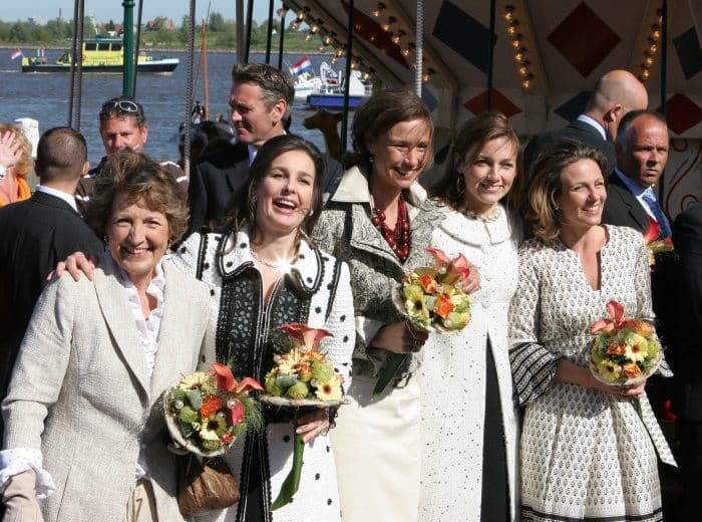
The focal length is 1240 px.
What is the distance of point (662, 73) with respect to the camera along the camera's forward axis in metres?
7.69

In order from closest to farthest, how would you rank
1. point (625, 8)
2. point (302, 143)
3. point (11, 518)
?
point (11, 518), point (302, 143), point (625, 8)

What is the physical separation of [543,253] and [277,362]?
1.46 m

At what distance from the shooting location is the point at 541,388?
4758 mm

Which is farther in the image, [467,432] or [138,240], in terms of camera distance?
[467,432]

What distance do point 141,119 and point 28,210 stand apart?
1.86m

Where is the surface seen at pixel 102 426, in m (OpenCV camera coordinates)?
(-0.71, 0.48, 3.56)

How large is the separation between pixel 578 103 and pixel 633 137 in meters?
3.72

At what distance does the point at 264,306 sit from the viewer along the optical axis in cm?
396

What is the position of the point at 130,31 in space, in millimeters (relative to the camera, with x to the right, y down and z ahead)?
(-2309, -2404, 12969)

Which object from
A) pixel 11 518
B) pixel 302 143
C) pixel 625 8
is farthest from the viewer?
pixel 625 8

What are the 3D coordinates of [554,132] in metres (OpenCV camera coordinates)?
(0.95, -0.60, 5.76)

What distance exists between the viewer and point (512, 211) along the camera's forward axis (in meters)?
4.97

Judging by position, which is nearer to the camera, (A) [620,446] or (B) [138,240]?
(B) [138,240]

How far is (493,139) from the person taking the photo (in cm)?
469

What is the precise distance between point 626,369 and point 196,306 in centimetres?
162

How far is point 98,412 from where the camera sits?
357 cm

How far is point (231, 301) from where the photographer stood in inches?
155

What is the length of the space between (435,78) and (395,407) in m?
5.79

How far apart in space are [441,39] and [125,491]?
21.3 feet

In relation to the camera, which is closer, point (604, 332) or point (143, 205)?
point (143, 205)

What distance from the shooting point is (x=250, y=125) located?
537cm

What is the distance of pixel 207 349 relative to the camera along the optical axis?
3.92 m
